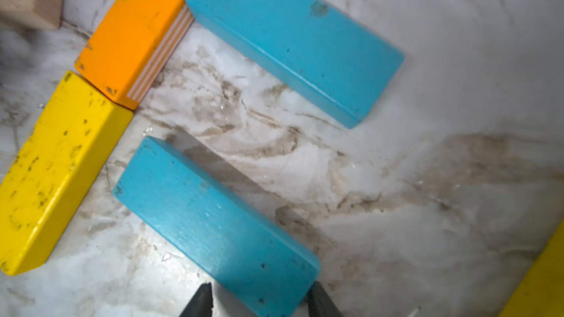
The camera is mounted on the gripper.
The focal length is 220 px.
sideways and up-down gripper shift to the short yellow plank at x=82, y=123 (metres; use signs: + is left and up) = (0.08, 0.06)
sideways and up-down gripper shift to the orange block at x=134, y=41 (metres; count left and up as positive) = (0.06, 0.09)
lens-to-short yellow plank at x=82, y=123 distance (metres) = 0.10
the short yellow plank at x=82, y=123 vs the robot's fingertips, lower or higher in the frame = higher
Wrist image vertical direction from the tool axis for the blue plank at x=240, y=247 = up
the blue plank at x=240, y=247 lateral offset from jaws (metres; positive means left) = 0.01
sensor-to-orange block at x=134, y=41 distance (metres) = 0.10
